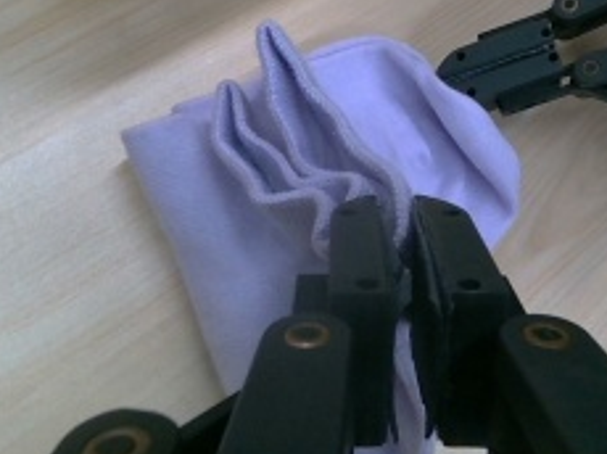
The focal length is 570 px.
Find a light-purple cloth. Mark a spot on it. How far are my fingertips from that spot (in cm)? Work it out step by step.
Where the fingertips would meet: pixel (389, 246), depth ≈ 11.4 cm
Light-purple cloth: pixel (241, 204), depth ≈ 13.7 cm
Forward = object depth - fingertip depth = 13.7 - 11.4 = 2.3 cm
Right of the fingertips ≈ -3.3 cm
Down from the fingertips ≈ -0.8 cm
Total distance = √(forward² + right² + down²) = √(2.3² + (-3.3)² + (-0.8)²) = 4.1 cm
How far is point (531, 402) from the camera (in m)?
0.062
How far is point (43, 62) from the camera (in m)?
0.151
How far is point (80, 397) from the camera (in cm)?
14.1
